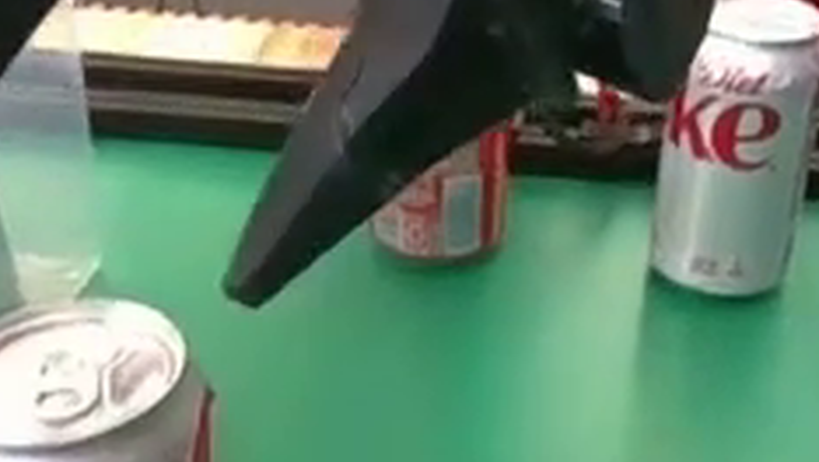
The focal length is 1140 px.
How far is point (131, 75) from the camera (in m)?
0.643
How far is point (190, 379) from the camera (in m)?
0.261
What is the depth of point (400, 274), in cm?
51.4
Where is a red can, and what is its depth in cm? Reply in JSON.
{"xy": [439, 225], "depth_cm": 50.3}
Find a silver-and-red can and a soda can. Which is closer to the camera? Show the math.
Silver-and-red can: at (750, 106), depth ~ 45.4 cm
Soda can: at (71, 460), depth ~ 24.1 cm
Depths: 24.1 < 45.4
Closer to the camera: soda can
